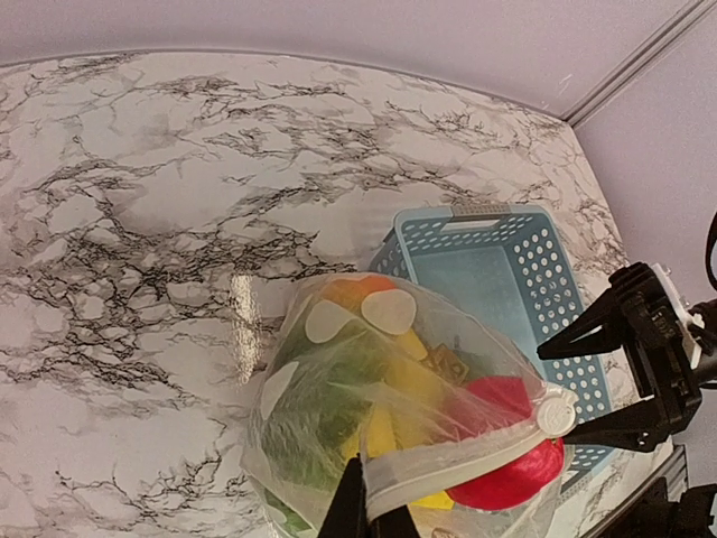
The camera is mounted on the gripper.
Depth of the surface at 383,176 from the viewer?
approx. 43.2 centimetres
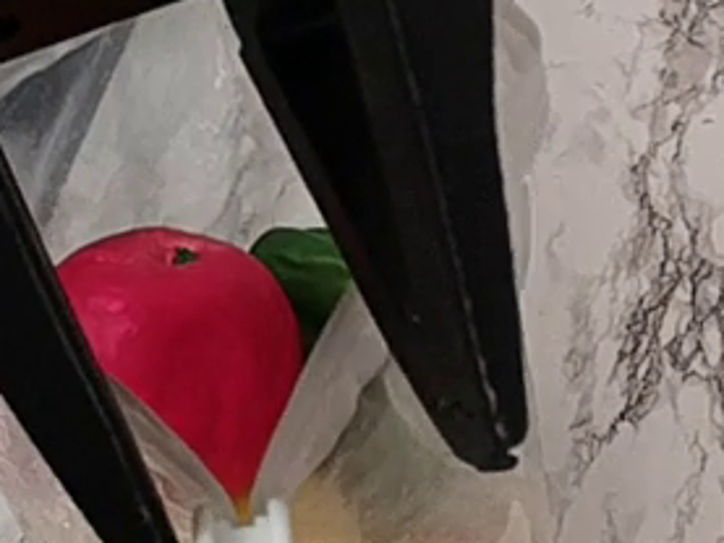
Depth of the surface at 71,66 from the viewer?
approx. 51.5 centimetres
